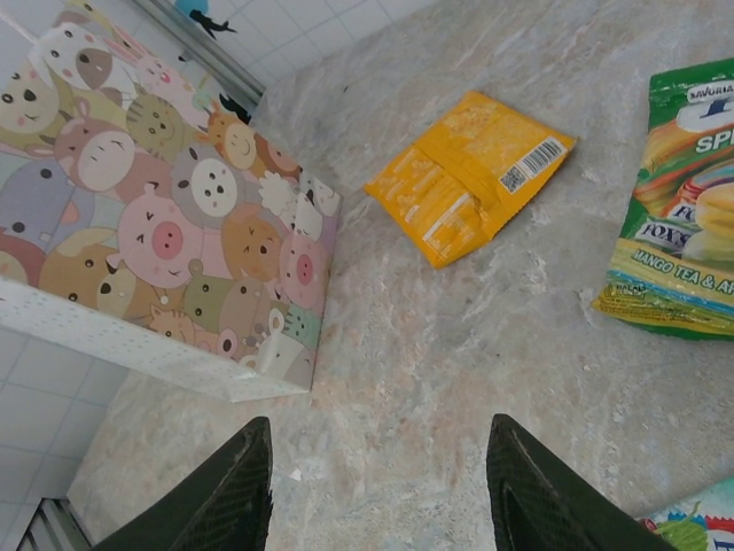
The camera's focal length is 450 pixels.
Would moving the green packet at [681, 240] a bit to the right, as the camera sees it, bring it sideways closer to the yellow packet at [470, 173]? no
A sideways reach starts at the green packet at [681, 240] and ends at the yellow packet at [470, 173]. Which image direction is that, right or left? left
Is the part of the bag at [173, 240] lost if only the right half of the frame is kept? yes
